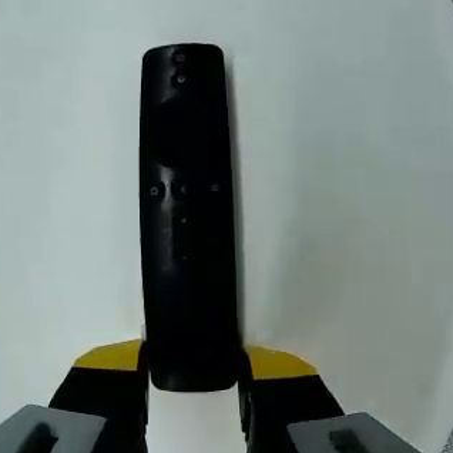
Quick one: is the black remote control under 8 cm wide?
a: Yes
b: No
a
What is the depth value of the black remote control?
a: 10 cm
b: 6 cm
a
